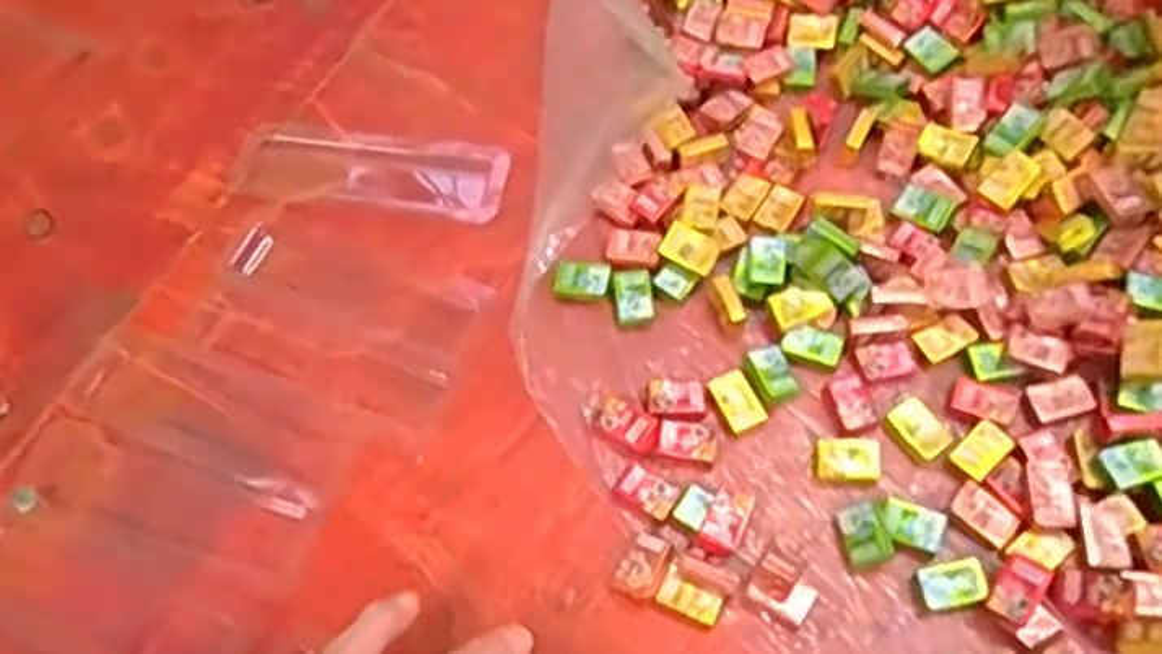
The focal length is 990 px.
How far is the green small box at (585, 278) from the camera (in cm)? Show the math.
Endpoints: (552, 281), (610, 281)
True size ≈ 2.7 cm
Size in the image = 610 - 552 = 58 px
Depth = focal length × true size / size in the image = 990 × 2.7 / 58 = 46.1 cm
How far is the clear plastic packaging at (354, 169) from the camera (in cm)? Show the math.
Endpoints: (241, 156), (505, 186)
True size ≈ 13.6 cm
Size in the image = √((505 - 241)² + (186 - 156)²) = 266 px
Depth = focal length × true size / size in the image = 990 × 13.6 / 266 = 50.6 cm
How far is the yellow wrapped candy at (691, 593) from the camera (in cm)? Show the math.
Endpoints: (661, 582), (721, 612)
True size ≈ 2.6 cm
Size in the image = √((721 - 661)² + (612 - 582)²) = 67 px
Depth = focal length × true size / size in the image = 990 × 2.6 / 67 = 38.4 cm
